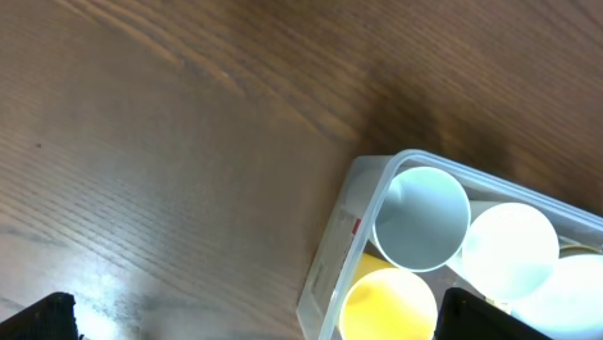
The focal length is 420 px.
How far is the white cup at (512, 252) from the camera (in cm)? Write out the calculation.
True size ≈ 7.3 cm
Edges: (466, 236), (552, 267)
Apparent size = √((552 - 466)² + (267 - 236)²) = 91 px
Depth = focal length × true size / apparent size = 420 × 7.3 / 91 = 33.7 cm
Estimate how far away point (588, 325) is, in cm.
38.6
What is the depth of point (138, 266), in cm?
36.6
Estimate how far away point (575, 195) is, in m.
0.420
